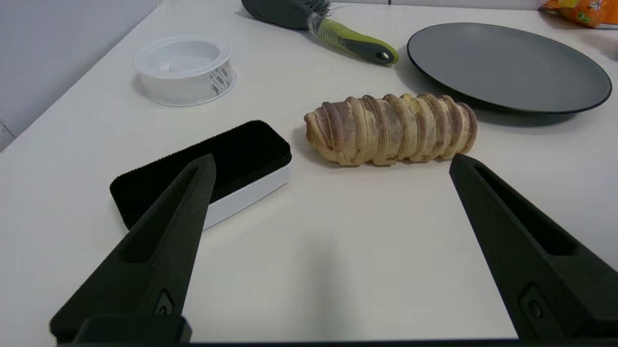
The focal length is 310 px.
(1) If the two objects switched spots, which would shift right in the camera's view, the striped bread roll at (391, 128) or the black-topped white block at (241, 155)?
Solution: the black-topped white block
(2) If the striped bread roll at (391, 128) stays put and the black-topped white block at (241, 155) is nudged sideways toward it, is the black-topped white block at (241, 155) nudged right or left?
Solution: right
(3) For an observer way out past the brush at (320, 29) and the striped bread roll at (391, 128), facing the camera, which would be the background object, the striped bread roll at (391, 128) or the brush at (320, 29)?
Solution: the striped bread roll
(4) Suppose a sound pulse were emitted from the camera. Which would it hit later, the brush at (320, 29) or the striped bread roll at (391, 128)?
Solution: the brush
